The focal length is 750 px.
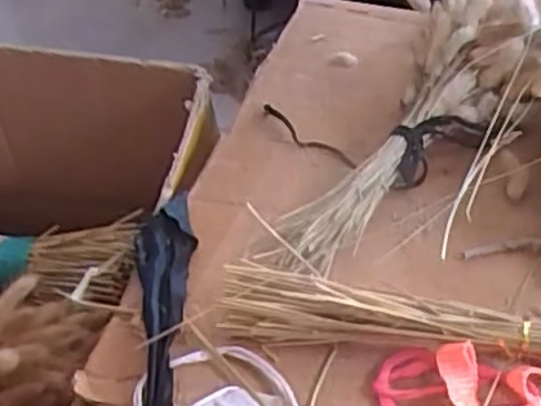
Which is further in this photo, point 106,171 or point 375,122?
point 106,171

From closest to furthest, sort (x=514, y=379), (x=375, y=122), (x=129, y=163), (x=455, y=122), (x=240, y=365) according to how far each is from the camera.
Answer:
(x=514, y=379) → (x=240, y=365) → (x=455, y=122) → (x=375, y=122) → (x=129, y=163)

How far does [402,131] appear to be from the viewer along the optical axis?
1.862 feet

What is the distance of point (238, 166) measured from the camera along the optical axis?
24.14 inches

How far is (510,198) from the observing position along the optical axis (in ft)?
1.820

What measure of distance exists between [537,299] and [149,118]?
457mm

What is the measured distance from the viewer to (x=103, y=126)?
837 millimetres

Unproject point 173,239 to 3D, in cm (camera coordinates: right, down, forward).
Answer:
(-6.3, 2.6, 54.7)

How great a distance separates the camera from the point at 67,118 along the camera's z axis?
84.9 centimetres

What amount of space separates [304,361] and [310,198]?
126 mm

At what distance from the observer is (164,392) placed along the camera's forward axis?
44.7cm

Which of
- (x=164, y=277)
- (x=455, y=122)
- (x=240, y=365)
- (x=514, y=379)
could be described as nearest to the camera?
(x=514, y=379)

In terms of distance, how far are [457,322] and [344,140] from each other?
9.33 inches

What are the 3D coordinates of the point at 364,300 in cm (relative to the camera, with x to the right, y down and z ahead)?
(5.7, 5.8, 44.3)

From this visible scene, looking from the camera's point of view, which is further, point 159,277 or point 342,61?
point 342,61

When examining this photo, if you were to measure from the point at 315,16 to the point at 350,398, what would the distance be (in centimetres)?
46.0

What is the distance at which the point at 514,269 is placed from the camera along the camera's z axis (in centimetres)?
50.8

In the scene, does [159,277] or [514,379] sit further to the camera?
[159,277]

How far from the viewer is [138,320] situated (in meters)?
0.497

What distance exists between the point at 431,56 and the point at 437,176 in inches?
3.71

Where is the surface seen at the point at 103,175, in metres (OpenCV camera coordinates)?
(-0.170, -0.029, 0.865)

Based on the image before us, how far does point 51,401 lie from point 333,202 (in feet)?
0.765

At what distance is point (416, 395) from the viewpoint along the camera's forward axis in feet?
1.389
